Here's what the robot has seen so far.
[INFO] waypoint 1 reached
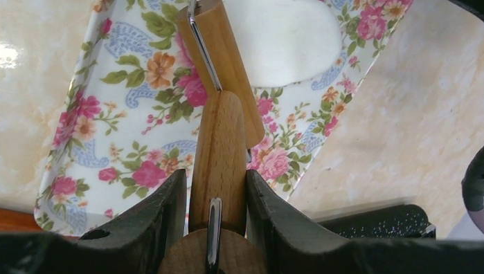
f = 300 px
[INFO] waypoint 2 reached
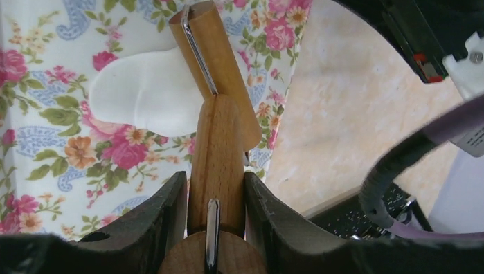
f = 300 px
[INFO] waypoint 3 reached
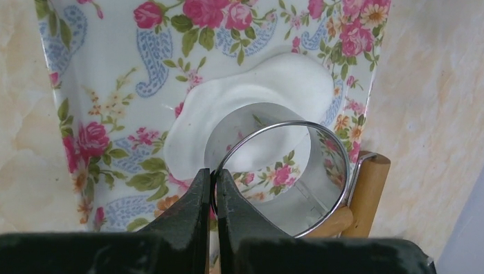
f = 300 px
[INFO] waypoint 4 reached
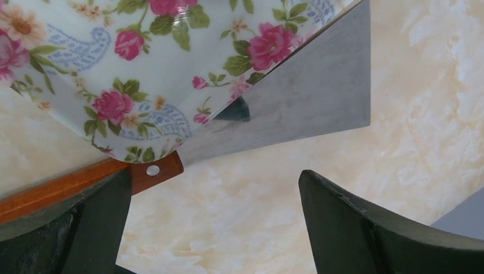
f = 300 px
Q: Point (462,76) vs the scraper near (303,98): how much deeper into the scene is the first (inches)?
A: 1.4 inches.
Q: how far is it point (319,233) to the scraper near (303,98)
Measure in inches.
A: 3.4 inches.
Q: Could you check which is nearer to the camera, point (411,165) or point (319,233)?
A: Point (319,233).
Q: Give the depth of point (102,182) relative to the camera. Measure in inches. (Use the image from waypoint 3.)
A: 6.2 inches.
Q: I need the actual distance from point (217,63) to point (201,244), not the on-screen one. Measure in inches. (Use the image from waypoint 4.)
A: 5.2 inches.
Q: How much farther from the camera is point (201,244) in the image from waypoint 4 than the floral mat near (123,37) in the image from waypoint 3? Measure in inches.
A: 3.1 inches.
